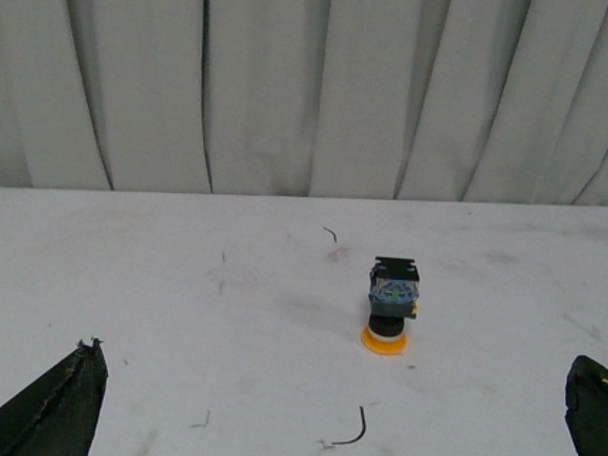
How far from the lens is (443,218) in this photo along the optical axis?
0.68 m

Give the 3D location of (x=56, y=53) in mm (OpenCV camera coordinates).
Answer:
(-255, -180, 569)

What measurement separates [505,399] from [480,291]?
5.47 inches

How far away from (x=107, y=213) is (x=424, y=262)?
358 millimetres

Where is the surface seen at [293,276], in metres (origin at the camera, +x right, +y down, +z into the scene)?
(-0.011, 0.048, 0.562)

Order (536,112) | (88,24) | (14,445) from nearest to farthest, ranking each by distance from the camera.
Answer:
(14,445) → (88,24) → (536,112)

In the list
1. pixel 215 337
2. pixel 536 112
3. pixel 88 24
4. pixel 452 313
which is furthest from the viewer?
pixel 536 112

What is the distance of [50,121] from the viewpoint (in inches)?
24.29

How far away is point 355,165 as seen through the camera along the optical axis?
0.68 metres

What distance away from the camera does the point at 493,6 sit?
56.4 centimetres

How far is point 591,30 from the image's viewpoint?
1.859 feet

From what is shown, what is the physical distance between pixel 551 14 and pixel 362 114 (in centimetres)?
20.6

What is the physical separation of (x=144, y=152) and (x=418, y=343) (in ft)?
1.24

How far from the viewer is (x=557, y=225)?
2.246ft

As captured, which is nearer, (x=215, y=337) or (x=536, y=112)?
(x=215, y=337)

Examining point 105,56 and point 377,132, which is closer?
point 105,56

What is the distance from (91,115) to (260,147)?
0.20 m

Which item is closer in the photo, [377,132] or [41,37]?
[41,37]

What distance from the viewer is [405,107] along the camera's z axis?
0.63 metres

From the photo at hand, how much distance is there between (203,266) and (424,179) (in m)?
0.29

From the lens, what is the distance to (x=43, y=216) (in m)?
0.63

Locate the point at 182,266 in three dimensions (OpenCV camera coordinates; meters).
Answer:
(-0.122, 0.039, 0.564)

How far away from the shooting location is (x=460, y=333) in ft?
1.66
